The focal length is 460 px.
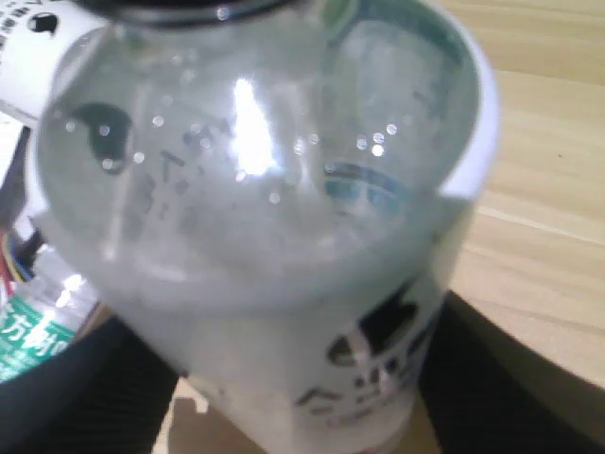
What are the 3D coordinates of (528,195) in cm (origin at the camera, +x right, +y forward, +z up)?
(10.3, 21.2, 0.6)

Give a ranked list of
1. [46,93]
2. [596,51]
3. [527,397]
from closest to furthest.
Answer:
1. [527,397]
2. [46,93]
3. [596,51]

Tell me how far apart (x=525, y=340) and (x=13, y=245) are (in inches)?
9.24

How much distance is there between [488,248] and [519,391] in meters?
0.143

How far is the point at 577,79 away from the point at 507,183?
6.7cm

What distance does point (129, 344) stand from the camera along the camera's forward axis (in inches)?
3.37

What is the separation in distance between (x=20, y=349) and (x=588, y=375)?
208 mm

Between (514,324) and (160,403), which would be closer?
(160,403)

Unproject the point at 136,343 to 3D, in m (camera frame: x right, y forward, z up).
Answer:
(-0.031, 0.089, -0.026)

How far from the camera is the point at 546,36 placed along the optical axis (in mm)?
244

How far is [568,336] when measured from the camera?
0.186 meters

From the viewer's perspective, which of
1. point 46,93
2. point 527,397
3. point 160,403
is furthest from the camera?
point 46,93

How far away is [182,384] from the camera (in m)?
0.209

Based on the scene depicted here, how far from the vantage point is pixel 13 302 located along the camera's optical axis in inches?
6.69

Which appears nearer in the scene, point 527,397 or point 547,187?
point 527,397

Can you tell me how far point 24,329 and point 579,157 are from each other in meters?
0.239

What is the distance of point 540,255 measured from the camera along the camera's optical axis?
20.0cm

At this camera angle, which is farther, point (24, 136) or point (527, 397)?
point (24, 136)

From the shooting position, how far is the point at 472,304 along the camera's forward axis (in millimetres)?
198

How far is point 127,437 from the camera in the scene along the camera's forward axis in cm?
8.3

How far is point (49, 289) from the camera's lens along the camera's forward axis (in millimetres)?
172

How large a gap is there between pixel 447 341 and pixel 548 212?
0.447ft

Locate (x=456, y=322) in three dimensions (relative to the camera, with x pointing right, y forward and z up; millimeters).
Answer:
(32, 96, -23)
